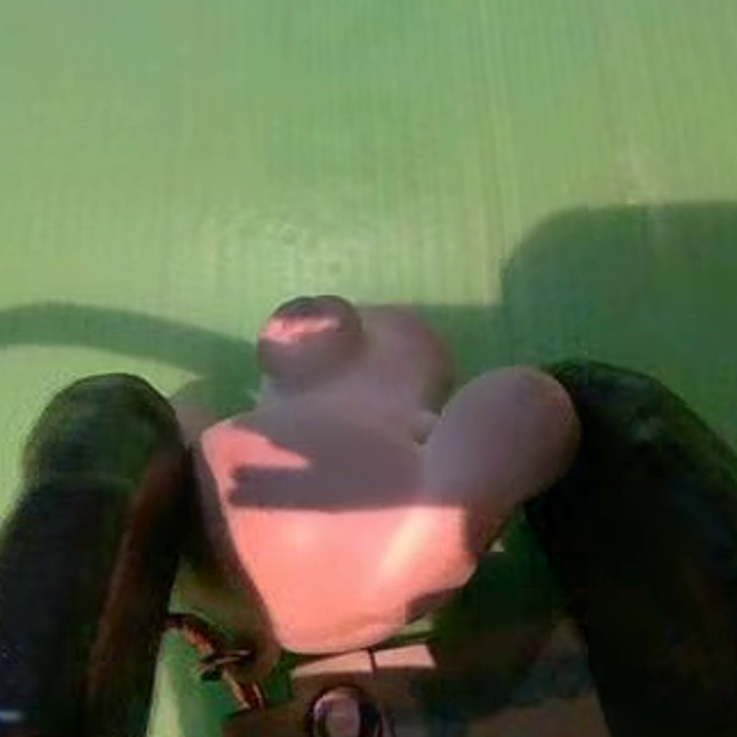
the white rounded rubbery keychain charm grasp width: 3.8 centimeters
